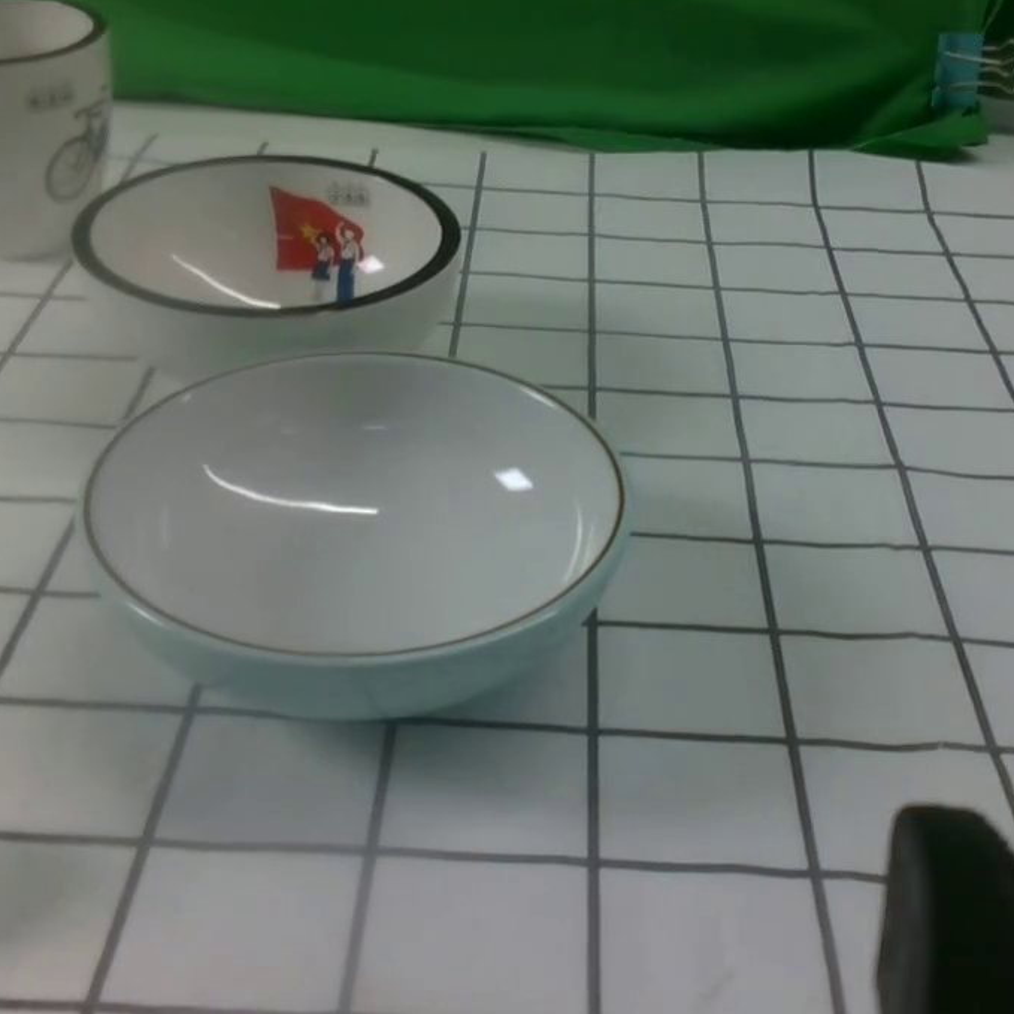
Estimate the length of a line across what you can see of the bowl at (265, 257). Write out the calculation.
Real size ≈ 10.9 cm
Edges: (86, 286), (461, 234)
Apparent size = sqrt((461 - 86)^2 + (286 - 234)^2) = 379 px
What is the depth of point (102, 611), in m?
0.35
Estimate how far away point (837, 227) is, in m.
0.57
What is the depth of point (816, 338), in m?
0.49
